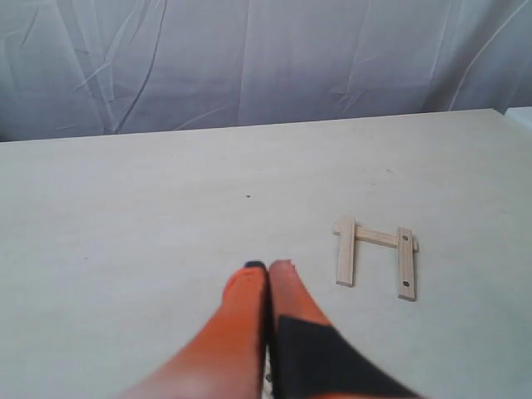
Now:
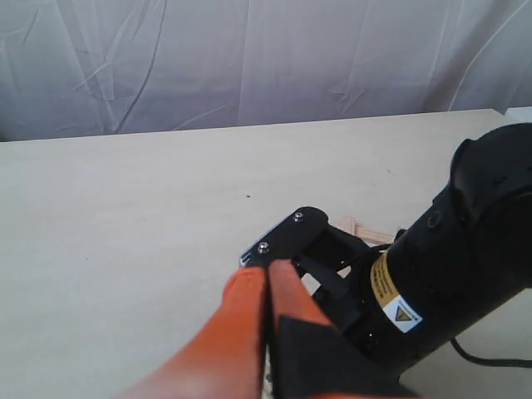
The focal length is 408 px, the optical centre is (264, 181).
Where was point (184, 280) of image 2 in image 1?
[184, 280]
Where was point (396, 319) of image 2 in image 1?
moved
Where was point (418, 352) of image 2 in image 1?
moved
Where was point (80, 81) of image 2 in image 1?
[80, 82]
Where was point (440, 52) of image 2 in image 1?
[441, 52]
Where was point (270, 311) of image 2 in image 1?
on the gripper
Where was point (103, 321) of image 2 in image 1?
[102, 321]
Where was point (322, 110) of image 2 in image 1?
[323, 110]
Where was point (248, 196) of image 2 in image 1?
[247, 196]
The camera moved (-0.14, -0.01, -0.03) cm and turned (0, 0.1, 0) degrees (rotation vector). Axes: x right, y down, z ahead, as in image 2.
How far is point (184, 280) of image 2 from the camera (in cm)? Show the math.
Same point in image 1: (184, 280)
Lens distortion: small
Corrected for the turn = (184, 280) rotated by (0, -0.1, 0) degrees = (183, 280)
Shift in x = 183 - 184 = -1 px, too small to triangulate
Estimated depth ≈ 44.7 cm
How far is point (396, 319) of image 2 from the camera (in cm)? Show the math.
Same point in image 1: it moved, so can't triangulate
Estimated depth ≈ 23.5 cm
